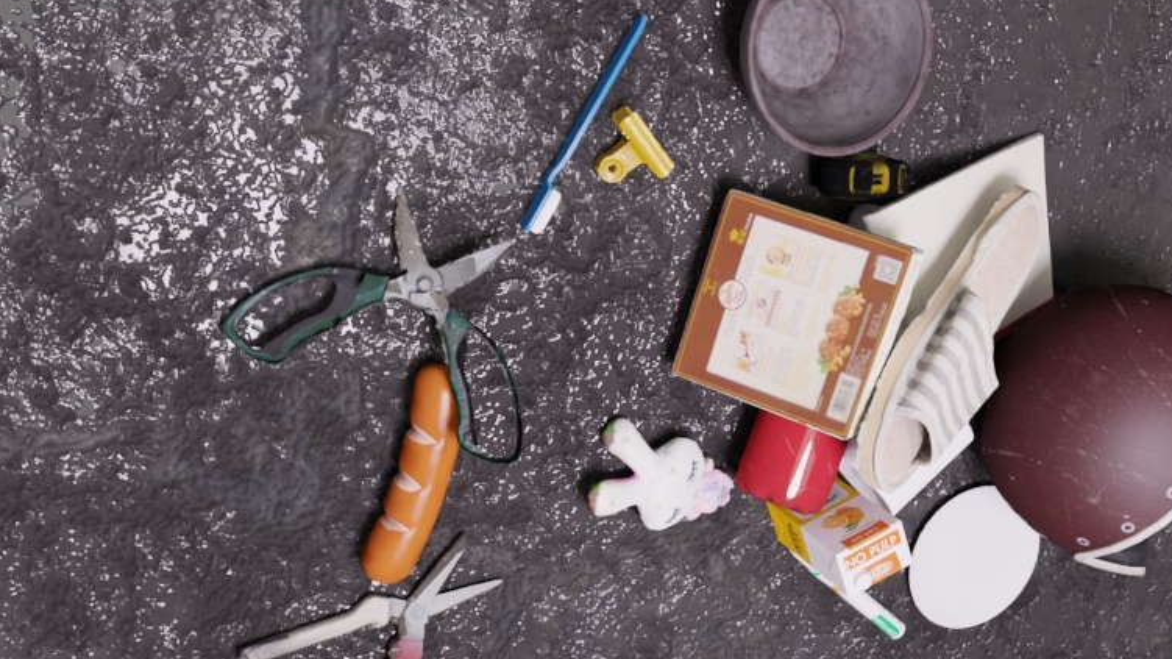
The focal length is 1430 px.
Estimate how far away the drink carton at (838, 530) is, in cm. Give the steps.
Edge pixels: (799, 562), (901, 520)
Actual size ≈ 8.6 cm
Size in the image = √((901 − 799)² + (562 − 520)²) = 110 px
Distance = focal length × actual size ÷ size in the image = 1430 × 8.6 ÷ 110 = 111.8 cm
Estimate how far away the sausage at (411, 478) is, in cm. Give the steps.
Edge pixels: (446, 367), (381, 584)
Actual size ≈ 16.1 cm
Size in the image = √((446 − 381)² + (584 − 367)²) = 227 px
Distance = focal length × actual size ÷ size in the image = 1430 × 16.1 ÷ 227 = 101.4 cm
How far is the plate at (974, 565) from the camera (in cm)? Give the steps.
Edge pixels: (918, 611), (1021, 517)
Actual size ≈ 12.3 cm
Size in the image = √((1021 − 918)² + (611 − 517)²) = 139 px
Distance = focal length × actual size ÷ size in the image = 1430 × 12.3 ÷ 139 = 126.5 cm
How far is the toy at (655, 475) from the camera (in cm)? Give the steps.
Edge pixels: (607, 450), (733, 482)
Actual size ≈ 10.0 cm
Size in the image = √((733 − 607)² + (482 − 450)²) = 130 px
Distance = focal length × actual size ÷ size in the image = 1430 × 10.0 ÷ 130 = 110.0 cm
